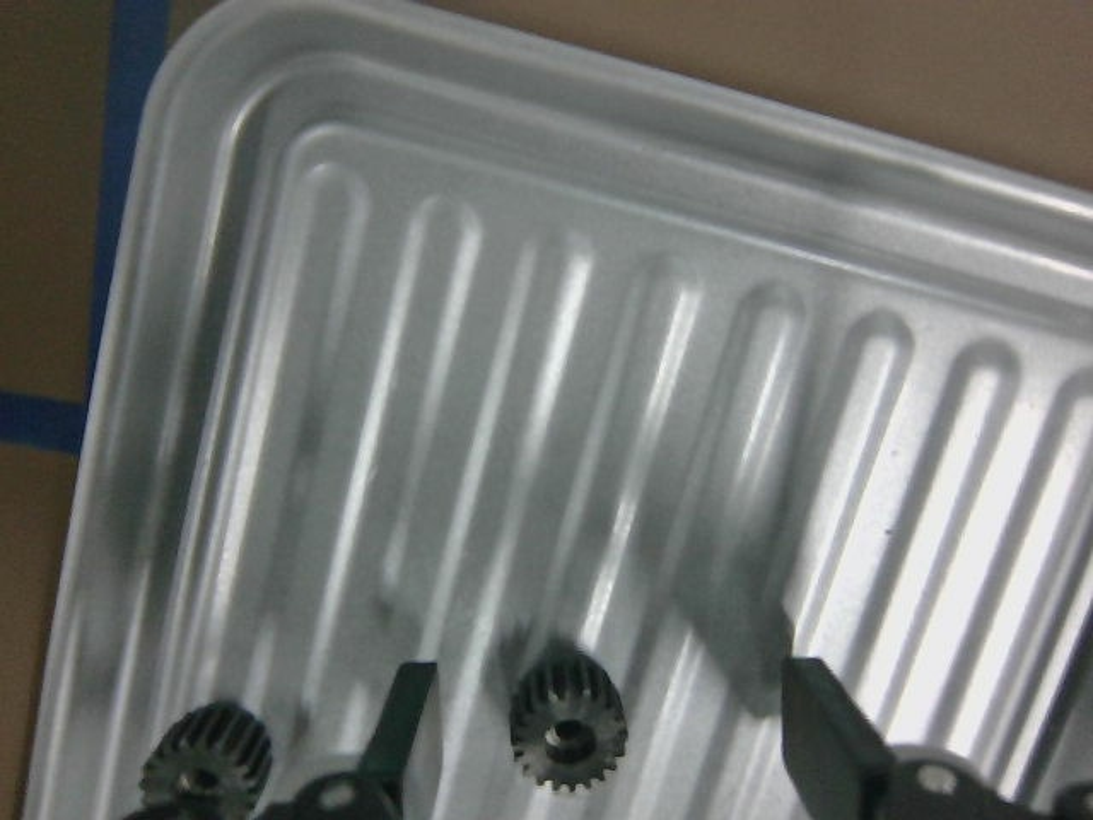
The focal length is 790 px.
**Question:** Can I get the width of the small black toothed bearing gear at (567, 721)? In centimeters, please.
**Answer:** 2.0

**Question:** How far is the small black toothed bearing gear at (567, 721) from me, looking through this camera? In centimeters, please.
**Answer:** 14.5

